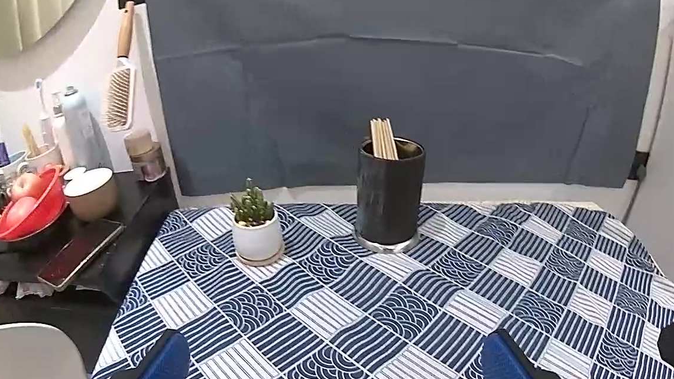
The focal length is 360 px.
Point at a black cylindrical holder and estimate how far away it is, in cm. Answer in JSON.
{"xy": [388, 185], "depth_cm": 53.9}
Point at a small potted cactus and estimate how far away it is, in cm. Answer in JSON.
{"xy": [257, 231], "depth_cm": 53.3}
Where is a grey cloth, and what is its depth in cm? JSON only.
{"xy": [306, 15], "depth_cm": 56.9}
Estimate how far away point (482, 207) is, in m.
0.72
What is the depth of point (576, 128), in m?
0.70
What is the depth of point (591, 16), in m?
0.54
